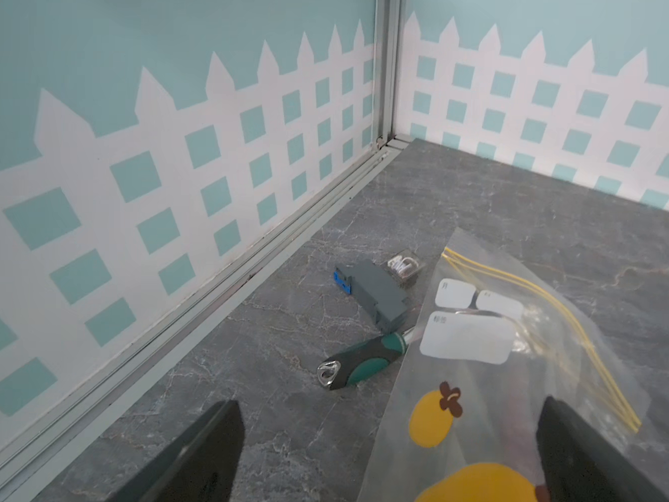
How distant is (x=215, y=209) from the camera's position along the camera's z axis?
34.6 cm

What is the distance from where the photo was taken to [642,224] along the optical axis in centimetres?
34.8

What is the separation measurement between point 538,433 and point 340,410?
0.15 m

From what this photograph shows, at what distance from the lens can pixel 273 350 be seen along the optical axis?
0.27 m

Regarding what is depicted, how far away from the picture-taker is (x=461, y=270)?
22.6cm

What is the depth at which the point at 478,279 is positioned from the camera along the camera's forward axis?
219 millimetres

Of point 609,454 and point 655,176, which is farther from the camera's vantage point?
point 655,176

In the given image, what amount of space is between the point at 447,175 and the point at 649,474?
336mm

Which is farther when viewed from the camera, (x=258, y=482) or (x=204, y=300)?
(x=204, y=300)

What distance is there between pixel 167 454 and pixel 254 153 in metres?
0.31

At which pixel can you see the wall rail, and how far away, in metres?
(224, 294), 0.324 metres

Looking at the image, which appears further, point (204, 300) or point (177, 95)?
point (204, 300)

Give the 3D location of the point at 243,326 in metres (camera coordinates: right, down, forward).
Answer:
(-0.068, 0.054, 0.282)

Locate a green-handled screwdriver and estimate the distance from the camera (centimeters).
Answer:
[360, 364], 23.2 centimeters

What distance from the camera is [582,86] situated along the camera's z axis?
38.3 centimetres

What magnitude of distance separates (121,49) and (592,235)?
1.475 ft

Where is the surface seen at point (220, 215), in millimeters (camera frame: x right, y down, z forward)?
(-108, -34, 354)

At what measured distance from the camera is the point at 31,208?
0.763ft

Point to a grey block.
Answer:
(372,295)

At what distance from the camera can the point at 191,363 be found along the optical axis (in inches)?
10.36
